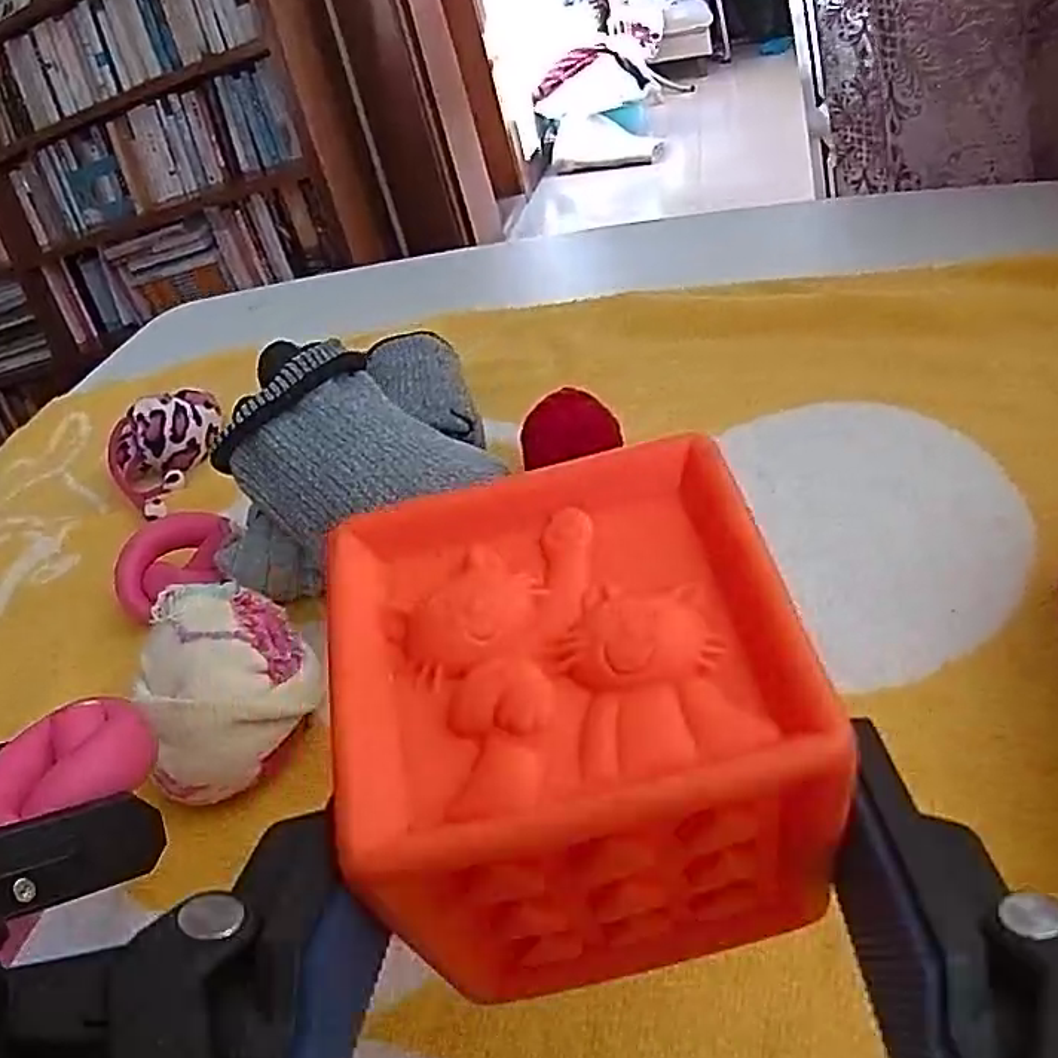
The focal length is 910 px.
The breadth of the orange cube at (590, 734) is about 0.053 m.
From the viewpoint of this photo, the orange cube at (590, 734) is 0.094 m away.
